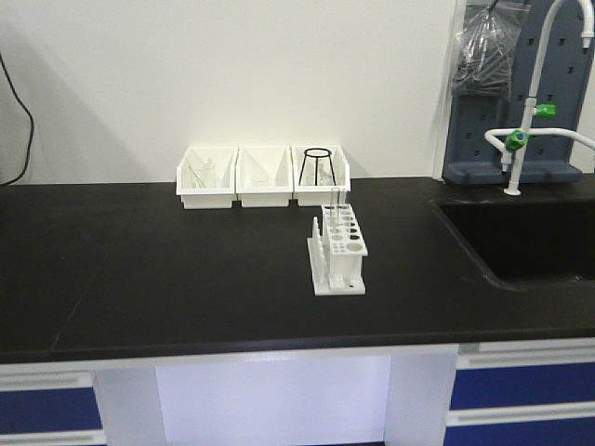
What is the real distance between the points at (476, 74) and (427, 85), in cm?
14.7
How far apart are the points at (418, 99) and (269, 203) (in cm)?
56.2
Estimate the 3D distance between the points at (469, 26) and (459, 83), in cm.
15.6
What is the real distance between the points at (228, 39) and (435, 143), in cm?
69.8
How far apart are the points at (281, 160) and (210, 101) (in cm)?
27.2
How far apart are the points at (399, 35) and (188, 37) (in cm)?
60.0
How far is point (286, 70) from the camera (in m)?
1.323
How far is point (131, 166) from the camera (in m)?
1.425
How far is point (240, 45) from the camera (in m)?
1.292
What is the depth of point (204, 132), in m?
1.383
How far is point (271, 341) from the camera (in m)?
0.798
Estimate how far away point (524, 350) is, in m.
0.880
